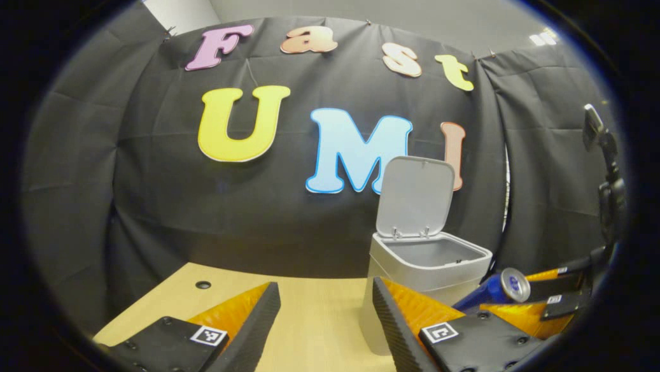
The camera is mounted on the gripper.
Operator: The spot at pixel 184,218 and the spot at pixel 436,55: which of them is farther from the lens?
Robot: spot at pixel 436,55
Operator: Please report the distance between the lens and the spot at pixel 161,127. Report lengths in millimeters.
Robot: 644
Operator: how far away is the spot at pixel 166,176 from the camera in this shot
Report lengths in millimeters.
Robot: 652
Operator: Estimate depth: the spot at pixel 239,292. Report lengths in millimeters.
Robot: 579
Operator: What distance is the spot at pixel 401,88 from the camera at, in millimeters?
Robot: 792
Operator: is the spot at pixel 431,211 closer than 200 mm to the camera
Answer yes or no.
Robot: No
Operator: distance the spot at pixel 161,127 and the spot at pixel 436,55
Report lengths in millimeters.
Robot: 1507
